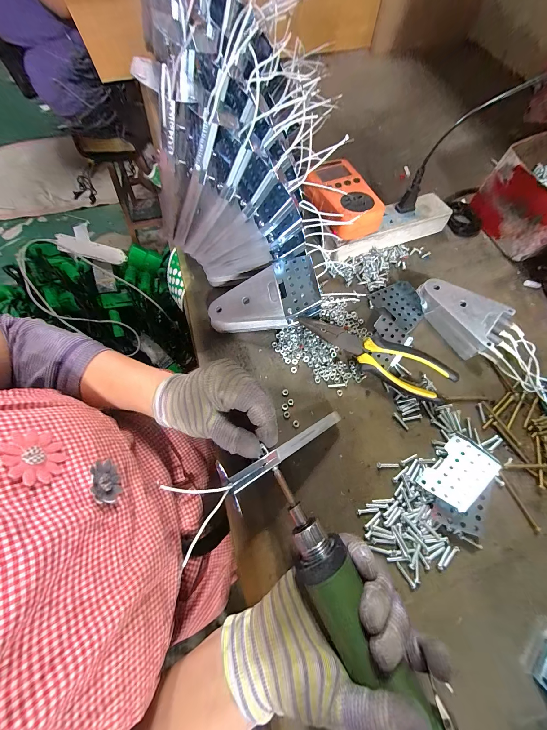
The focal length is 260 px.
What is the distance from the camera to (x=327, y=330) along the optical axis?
312 millimetres

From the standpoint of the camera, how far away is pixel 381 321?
0.338m

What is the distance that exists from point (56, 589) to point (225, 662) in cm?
13.8

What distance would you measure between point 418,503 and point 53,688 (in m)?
0.300

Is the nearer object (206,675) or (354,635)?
(354,635)

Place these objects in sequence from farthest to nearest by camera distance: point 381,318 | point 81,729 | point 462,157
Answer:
point 462,157
point 381,318
point 81,729

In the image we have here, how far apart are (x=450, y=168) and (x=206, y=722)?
2.548 ft

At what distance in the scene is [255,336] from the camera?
34.1 centimetres

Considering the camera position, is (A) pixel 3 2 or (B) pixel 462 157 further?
(A) pixel 3 2

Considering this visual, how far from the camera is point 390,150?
0.489 meters

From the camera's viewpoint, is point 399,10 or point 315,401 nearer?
point 315,401

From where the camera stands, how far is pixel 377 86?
0.558 metres

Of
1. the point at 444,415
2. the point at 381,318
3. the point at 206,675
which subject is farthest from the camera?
the point at 381,318

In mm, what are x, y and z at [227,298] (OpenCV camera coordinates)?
(-57, -82, 324)

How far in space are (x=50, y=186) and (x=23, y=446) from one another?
1943mm

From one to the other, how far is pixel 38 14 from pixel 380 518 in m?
1.280

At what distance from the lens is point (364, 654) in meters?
0.177

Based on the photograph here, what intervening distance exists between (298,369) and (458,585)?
259 mm

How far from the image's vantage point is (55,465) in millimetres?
195

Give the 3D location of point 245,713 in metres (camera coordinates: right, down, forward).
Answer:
(-0.020, 0.250, 0.189)

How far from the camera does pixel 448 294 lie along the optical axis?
32.7 cm

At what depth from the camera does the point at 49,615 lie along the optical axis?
0.529ft

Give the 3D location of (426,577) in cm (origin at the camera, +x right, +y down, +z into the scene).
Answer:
(14.5, 20.1, 24.8)
